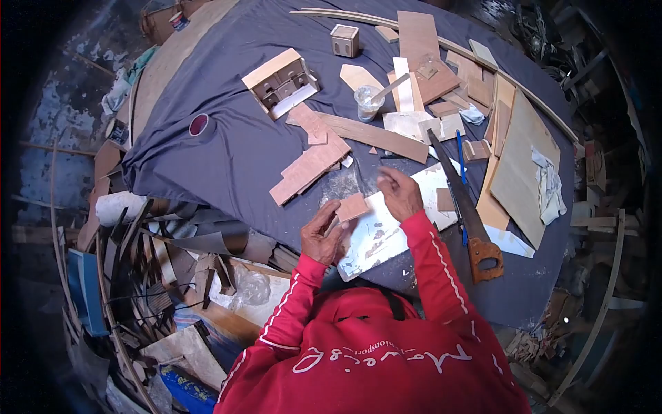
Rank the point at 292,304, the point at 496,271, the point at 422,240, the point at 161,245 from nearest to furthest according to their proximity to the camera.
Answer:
1. the point at 422,240
2. the point at 292,304
3. the point at 496,271
4. the point at 161,245

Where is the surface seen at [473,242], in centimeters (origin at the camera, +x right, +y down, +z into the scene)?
(35.1, 7.4, 45.7)

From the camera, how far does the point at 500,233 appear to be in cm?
46.3

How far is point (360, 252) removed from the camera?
490mm

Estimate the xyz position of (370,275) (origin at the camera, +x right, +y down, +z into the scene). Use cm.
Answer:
(8.5, 15.2, 50.6)

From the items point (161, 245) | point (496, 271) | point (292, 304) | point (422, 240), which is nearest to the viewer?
point (422, 240)

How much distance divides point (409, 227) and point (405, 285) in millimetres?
218

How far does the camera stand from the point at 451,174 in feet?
1.54

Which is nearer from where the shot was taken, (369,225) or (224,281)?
(369,225)

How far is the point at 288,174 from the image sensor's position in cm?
50.7

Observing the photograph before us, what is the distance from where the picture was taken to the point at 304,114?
51.7cm

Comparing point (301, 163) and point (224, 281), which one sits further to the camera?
point (224, 281)

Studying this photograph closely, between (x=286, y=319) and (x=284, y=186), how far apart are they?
0.997 feet

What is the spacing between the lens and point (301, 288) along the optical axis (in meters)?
0.39

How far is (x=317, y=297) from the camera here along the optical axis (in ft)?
1.69

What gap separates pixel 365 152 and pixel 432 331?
0.43 m

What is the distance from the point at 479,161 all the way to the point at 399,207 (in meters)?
0.36

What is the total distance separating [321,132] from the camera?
503 mm

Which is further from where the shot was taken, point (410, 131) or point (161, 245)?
point (161, 245)

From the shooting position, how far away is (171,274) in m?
0.88

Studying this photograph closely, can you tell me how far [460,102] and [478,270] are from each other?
49.8 centimetres

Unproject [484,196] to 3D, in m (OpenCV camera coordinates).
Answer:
(0.395, -0.045, 0.466)

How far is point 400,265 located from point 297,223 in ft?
0.91
